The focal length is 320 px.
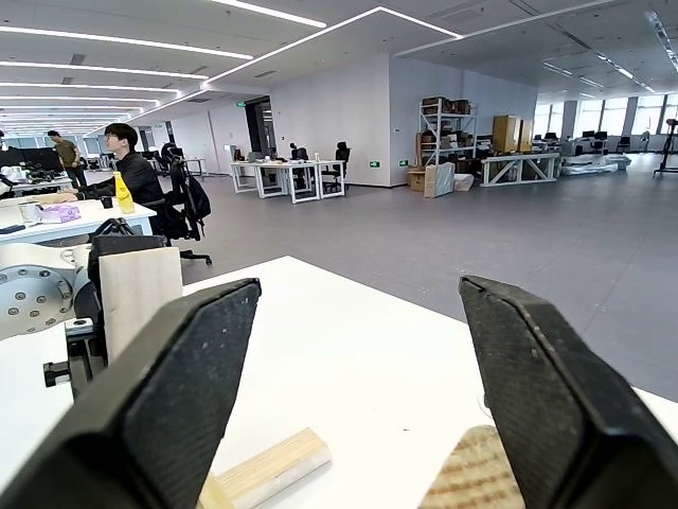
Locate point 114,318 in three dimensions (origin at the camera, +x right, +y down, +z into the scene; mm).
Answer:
(-129, 27, 175)

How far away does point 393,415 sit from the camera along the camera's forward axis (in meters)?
0.382

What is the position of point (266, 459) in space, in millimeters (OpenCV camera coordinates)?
(-84, 185, 314)

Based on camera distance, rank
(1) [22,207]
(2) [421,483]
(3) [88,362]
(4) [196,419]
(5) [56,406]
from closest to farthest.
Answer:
(4) [196,419] → (3) [88,362] → (2) [421,483] → (5) [56,406] → (1) [22,207]

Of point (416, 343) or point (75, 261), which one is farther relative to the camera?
point (416, 343)

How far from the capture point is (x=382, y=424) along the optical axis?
1.211ft

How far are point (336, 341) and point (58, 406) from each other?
1.247ft

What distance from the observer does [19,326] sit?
245mm

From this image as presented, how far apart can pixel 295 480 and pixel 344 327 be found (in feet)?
0.913

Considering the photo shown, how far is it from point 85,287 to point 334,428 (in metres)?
0.277

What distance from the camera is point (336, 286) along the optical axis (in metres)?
0.725

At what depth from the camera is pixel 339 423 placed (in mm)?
375

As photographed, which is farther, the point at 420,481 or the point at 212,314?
the point at 420,481

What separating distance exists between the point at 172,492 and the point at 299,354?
45.2 centimetres

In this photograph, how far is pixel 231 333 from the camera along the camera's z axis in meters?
0.082

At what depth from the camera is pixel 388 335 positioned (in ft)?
1.750

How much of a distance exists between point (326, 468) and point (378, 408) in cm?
9.4

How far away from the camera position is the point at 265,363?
48.8 cm

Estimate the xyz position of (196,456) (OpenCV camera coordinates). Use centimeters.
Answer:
(-3.2, 3.8, 6.6)

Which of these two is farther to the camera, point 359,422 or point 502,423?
point 359,422

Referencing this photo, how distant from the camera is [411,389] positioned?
1.368ft

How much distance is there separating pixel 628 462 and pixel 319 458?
1.077 ft

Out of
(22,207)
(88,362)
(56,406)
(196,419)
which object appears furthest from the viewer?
(22,207)
